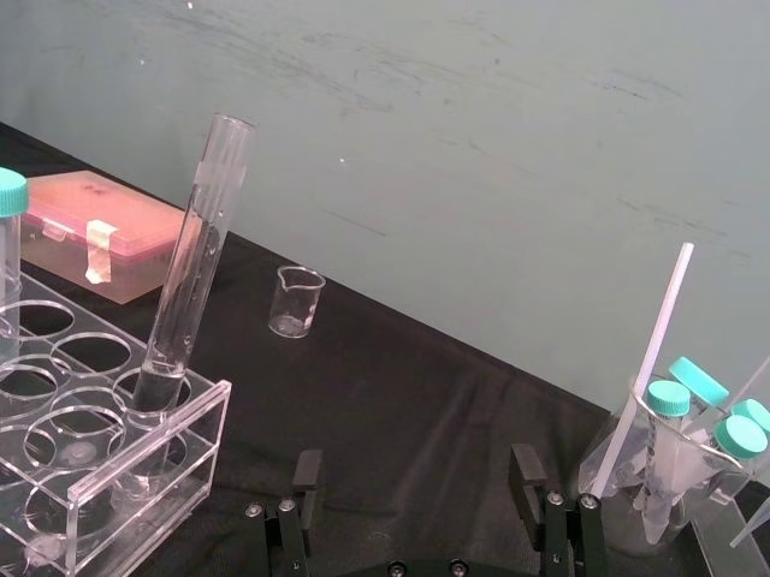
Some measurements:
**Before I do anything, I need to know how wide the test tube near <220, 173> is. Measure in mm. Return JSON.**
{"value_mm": 17}

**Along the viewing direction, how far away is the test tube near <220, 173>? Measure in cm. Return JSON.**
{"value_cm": 19.1}

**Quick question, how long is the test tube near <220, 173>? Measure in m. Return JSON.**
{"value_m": 0.128}

